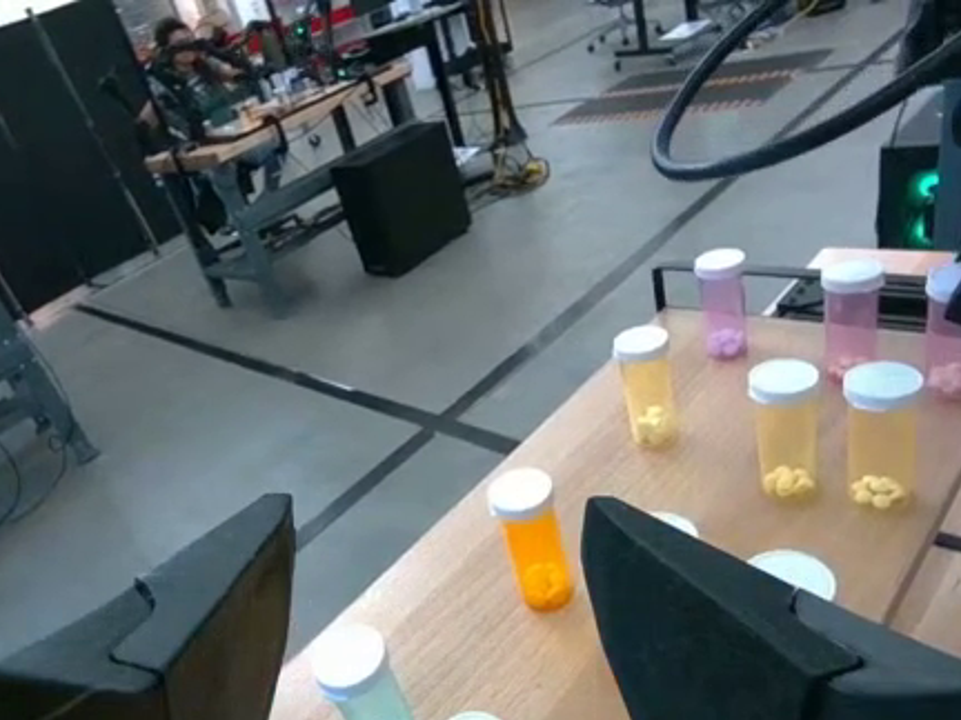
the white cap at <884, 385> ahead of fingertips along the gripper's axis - 16.5 cm
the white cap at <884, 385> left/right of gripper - right
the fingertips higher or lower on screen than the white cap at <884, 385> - lower
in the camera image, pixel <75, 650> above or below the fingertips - below
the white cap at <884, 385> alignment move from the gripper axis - 18.1 cm to the right, 3.1 cm down
